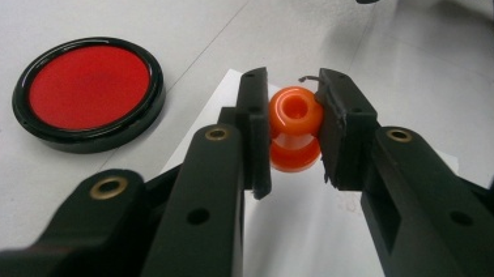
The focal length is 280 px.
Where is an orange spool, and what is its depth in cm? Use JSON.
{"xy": [294, 109], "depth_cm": 9.5}
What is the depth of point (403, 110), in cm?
18.4
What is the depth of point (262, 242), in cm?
12.7
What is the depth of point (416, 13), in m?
0.25
